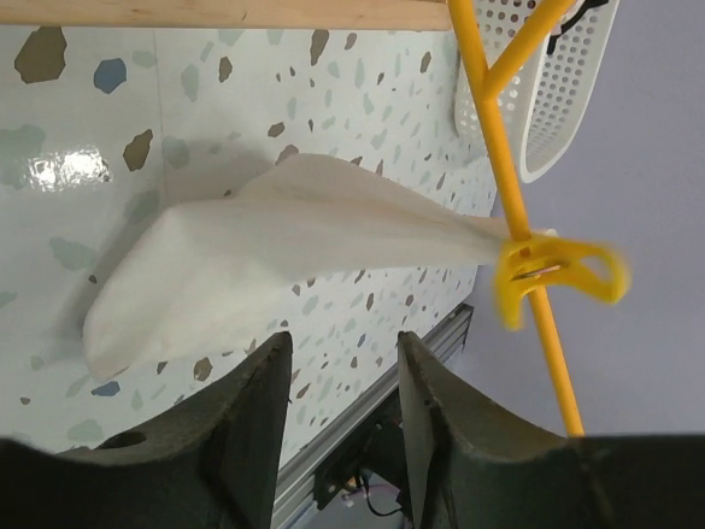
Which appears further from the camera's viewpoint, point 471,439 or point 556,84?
point 556,84

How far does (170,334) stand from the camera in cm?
27.1

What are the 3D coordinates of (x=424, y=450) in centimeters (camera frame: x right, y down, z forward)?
(1.3, 3.3, 8.4)

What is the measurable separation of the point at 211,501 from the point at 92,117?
0.608ft

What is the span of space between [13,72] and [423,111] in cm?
32.0

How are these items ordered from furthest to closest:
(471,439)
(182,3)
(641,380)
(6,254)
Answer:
(641,380) → (6,254) → (182,3) → (471,439)

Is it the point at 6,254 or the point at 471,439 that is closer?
the point at 471,439

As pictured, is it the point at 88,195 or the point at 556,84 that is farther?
the point at 556,84

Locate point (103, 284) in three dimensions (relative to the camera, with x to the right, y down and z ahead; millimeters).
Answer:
(-121, 10, 232)

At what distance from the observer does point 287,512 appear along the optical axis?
493 mm

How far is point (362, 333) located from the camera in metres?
0.488

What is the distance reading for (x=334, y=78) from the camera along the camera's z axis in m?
0.311

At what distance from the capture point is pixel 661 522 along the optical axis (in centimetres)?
3.0

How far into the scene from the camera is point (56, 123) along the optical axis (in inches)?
7.46

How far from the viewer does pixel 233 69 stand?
0.246m

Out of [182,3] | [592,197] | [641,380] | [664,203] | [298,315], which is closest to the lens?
[182,3]

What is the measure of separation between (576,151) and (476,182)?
0.145 metres

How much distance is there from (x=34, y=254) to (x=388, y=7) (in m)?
0.207

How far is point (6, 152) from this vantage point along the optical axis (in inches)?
7.07

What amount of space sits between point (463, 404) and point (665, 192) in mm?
612

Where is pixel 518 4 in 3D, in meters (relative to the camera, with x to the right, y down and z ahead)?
(0.136, -0.212, 0.372)

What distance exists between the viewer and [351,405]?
1.753ft

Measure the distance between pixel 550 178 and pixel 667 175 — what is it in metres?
0.140
